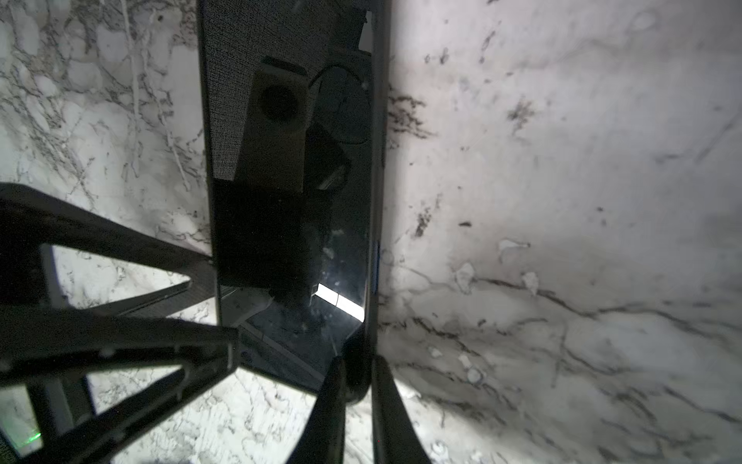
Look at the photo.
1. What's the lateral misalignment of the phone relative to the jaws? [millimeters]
27 mm left
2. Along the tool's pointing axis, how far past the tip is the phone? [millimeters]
roughly 18 mm
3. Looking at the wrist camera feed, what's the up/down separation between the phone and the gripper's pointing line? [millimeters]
4 mm up
